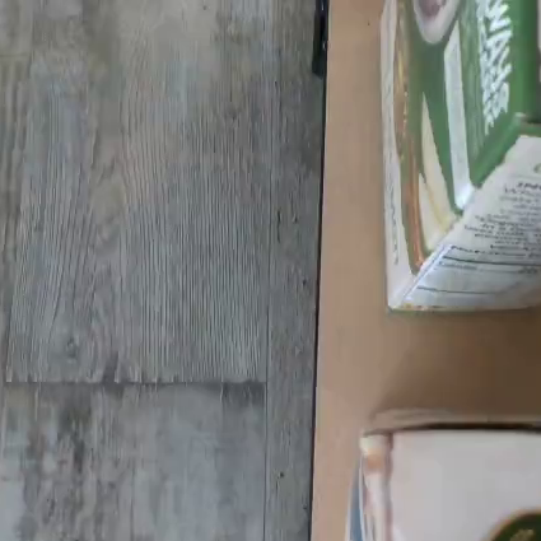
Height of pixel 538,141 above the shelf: 197 millimetres
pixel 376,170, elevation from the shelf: 0 millimetres
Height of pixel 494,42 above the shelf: 193 millimetres
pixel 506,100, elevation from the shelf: 198 millimetres
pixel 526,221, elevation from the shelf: 151 millimetres
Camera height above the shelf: 321 millimetres
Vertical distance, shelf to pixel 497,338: 0 millimetres
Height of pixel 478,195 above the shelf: 166 millimetres
